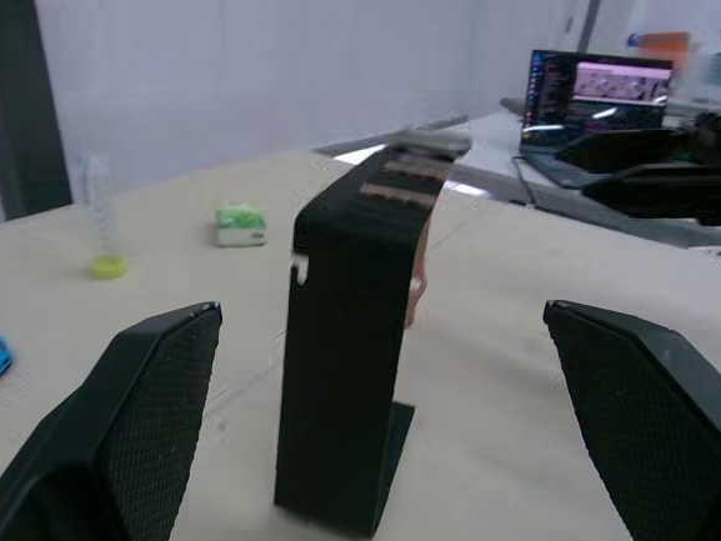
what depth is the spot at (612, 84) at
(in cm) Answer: 110.7cm
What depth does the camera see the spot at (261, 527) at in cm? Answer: 26.5cm
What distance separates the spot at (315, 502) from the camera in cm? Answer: 24.4cm
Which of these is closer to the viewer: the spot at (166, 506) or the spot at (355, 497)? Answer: The spot at (166, 506)
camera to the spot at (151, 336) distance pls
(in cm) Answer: 7.4cm
